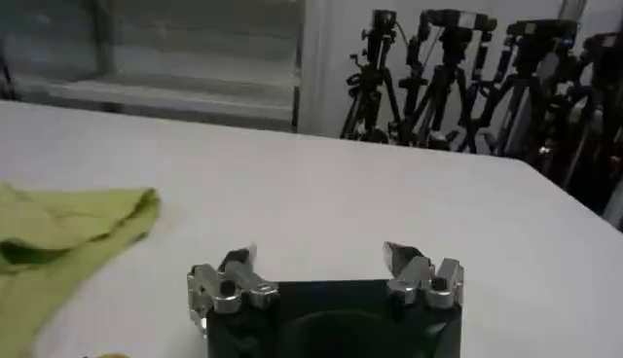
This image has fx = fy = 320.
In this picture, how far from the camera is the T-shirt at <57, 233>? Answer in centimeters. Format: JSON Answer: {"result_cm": 30.1}
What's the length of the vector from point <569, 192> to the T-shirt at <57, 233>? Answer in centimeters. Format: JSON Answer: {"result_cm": 147.0}
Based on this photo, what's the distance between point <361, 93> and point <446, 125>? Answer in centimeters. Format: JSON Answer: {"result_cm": 41.7}
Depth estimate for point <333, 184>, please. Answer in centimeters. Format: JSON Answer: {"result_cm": 45.7}
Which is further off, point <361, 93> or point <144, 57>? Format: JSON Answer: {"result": "point <144, 57>"}
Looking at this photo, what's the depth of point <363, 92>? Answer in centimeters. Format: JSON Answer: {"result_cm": 109.2}
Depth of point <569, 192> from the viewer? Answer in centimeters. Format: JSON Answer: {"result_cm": 117.6}
